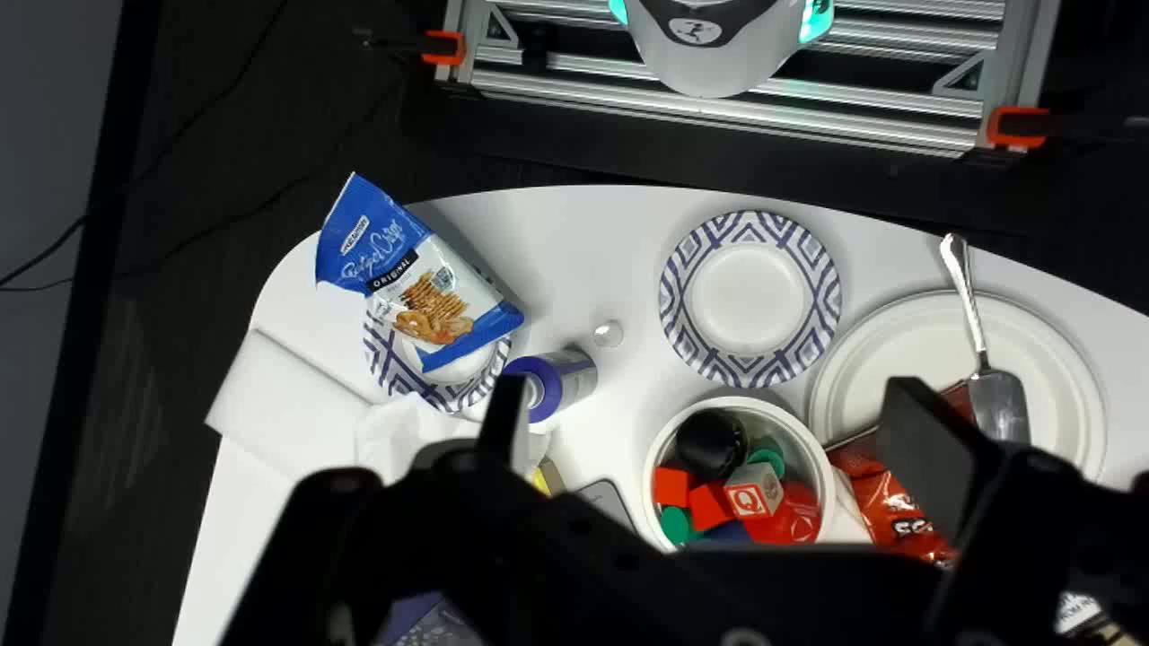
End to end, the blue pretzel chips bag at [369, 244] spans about 7.3 inches.
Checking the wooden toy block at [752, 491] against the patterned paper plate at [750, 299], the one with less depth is the wooden toy block.
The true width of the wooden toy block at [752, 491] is 1.6 inches.
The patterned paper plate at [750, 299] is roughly 6.0 inches across.
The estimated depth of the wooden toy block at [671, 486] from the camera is 21.3 inches.
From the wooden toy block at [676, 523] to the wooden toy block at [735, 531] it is 1.9 inches.
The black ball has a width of 2.2 inches.
